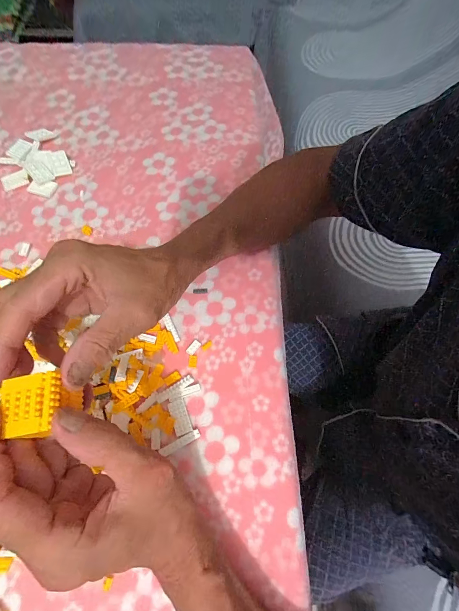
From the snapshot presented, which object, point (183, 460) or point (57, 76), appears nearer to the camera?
point (183, 460)

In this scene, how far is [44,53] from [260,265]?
0.57 metres

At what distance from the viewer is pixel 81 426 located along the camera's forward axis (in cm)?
15.0

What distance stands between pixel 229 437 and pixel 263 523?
7.3cm

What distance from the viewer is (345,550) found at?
1.330 ft

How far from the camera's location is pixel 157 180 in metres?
0.41

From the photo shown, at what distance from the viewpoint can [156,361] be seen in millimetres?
293

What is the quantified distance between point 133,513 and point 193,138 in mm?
469

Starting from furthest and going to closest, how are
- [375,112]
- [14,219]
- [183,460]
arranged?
1. [375,112]
2. [14,219]
3. [183,460]

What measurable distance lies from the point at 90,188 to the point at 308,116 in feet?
2.88

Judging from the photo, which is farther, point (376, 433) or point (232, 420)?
point (376, 433)

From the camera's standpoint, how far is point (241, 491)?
0.24 meters

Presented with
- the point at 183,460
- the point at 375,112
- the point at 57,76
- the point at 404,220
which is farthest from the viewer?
the point at 375,112

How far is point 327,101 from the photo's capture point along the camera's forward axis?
97.4cm

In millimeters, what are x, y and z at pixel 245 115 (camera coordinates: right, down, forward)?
(24, -290, 468)

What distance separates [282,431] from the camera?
0.27m

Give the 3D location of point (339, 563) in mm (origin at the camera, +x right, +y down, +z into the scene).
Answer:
(161, 381, 398)

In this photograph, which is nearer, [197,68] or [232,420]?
[232,420]

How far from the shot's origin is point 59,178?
397mm

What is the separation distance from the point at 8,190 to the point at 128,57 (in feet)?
1.05

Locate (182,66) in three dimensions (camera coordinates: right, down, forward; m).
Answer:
(-0.079, -0.399, 0.515)

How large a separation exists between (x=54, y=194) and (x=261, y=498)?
433 mm

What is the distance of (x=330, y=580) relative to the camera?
0.39 m
